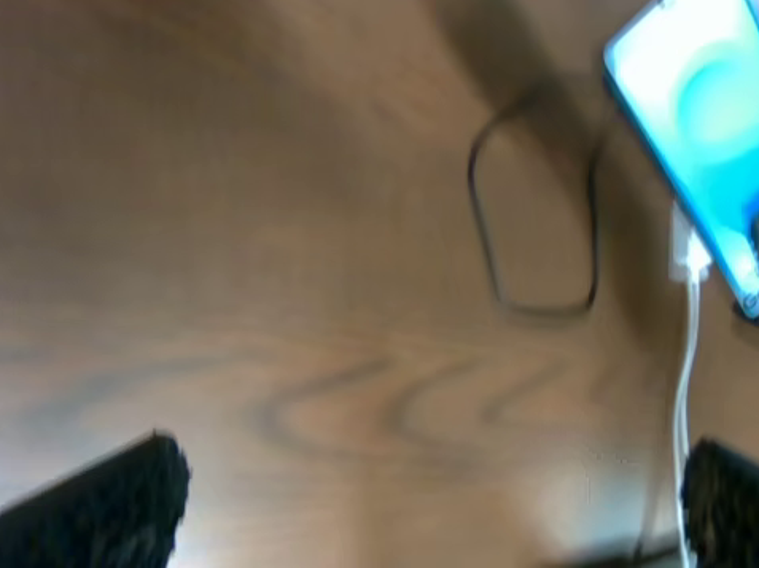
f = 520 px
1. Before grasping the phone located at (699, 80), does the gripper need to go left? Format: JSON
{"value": false}
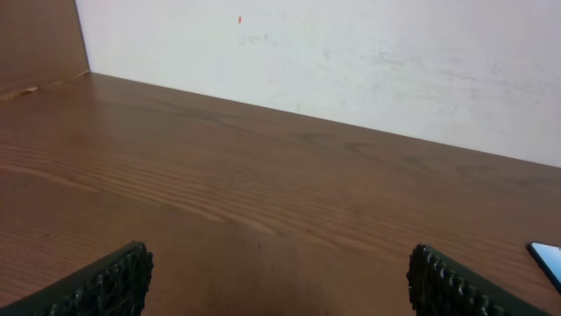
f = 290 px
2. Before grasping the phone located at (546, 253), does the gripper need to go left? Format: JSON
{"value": false}
